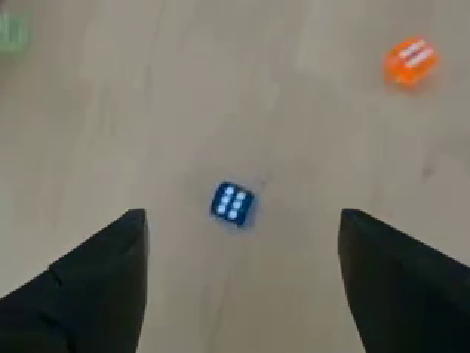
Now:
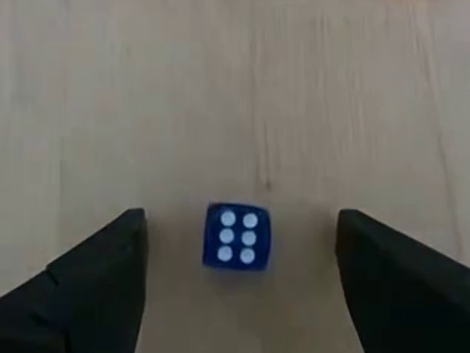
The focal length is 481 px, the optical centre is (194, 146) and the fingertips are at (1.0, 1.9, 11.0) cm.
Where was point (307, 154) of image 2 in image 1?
[293, 172]
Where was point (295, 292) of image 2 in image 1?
[265, 246]
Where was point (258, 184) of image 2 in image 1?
[258, 180]
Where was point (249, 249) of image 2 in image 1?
[234, 210]
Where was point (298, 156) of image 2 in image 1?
[288, 172]
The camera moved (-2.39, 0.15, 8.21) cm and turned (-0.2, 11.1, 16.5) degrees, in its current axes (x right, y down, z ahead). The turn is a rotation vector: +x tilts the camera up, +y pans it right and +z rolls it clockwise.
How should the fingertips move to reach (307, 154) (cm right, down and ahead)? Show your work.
In image 1: (293, 172)
Lens distortion: small
Corrected for the turn = (293, 172) rotated by (0.2, -11.1, -16.5) degrees = (203, 154)
Shift in x = 203 - 307 = -104 px
Pixels from centre = 203 - 194 = 9 px
Depth = (focal length * move right - pixels from centre * move ahead) / shift = (481 * (-2.39) - 9 * 8.21) / (-104) = (-1149.59 - 73.89) / (-104) = -1223.48 / (-104) = 11.8 cm
Right of the camera = (x - centre x) * depth / focal length = (307 - 194) * 11.8 / 481 = 2.8 cm
Down from the camera = (y - centre y) * depth / focal length = (154 - 146) * 11.8 / 481 = 0.2 cm
From the fingertips = (right, down, depth) - fingertips = (2.8, 0.2, 11.8) - (1.0, 1.9, 11.0) = (1.8, -1.7, 0.8) cm
Between the fingers? maybe
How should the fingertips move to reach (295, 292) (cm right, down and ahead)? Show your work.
In image 1: (265, 246)
Lens distortion: small
Corrected for the turn = (265, 246) rotated by (0.2, -11.1, -16.5) degrees = (197, 232)
Shift in x = 197 - 295 = -98 px
Pixels from centre = 197 - 194 = 3 px
Depth = (focal length * move right - pixels from centre * move ahead) / shift = (481 * (-2.39) - 3 * 8.21) / (-98) = (-1149.59 - 24.63) / (-98) = -1174.22 / (-98) = 12.0 cm
Right of the camera = (x - centre x) * depth / focal length = (295 - 194) * 12.0 / 481 = 2.5 cm
Down from the camera = (y - centre y) * depth / focal length = (292 - 146) * 12.0 / 481 = 3.6 cm
From the fingertips = (right, down, depth) - fingertips = (2.5, 3.6, 12.0) - (1.0, 1.9, 11.0) = (1.5, 1.7, 1.0) cm
Between the fingers? no
